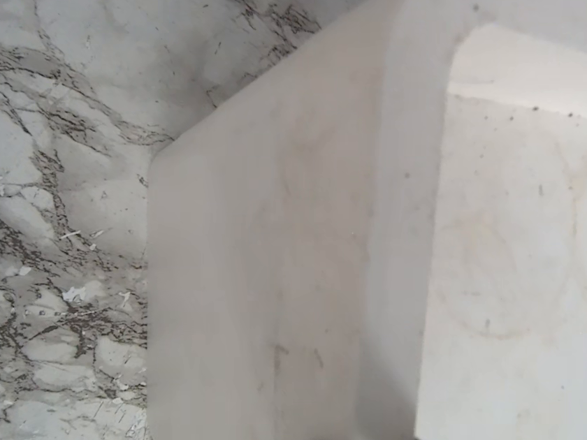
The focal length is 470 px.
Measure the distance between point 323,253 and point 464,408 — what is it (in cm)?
7.8

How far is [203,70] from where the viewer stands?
1.113ft

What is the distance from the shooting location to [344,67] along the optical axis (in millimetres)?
83

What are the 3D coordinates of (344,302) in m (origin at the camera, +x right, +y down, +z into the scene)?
(0.009, 0.014, 0.083)

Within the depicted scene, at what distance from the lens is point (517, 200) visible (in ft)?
0.45

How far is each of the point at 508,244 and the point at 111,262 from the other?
10.14 inches

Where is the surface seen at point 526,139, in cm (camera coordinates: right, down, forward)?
(7.3, -2.3, 13.8)

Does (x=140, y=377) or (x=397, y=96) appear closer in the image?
(x=397, y=96)

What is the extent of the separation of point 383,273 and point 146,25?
0.980 feet

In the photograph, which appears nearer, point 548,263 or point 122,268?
point 548,263

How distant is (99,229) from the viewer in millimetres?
316

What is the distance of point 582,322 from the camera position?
15.1 centimetres

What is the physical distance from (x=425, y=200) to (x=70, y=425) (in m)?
0.31

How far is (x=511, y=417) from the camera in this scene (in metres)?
0.14

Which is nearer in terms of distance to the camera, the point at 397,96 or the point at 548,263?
the point at 397,96

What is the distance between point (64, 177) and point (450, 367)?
0.861ft

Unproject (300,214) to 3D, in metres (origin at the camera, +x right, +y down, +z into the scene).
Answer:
(0.002, -0.001, 0.098)

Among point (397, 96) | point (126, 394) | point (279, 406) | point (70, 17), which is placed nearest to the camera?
point (397, 96)

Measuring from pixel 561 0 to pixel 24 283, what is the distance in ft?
1.02

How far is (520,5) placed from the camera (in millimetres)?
84

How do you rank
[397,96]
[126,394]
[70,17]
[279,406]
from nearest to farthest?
[397,96]
[279,406]
[70,17]
[126,394]

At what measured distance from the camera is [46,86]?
30.1cm

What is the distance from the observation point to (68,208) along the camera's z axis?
30.9 cm
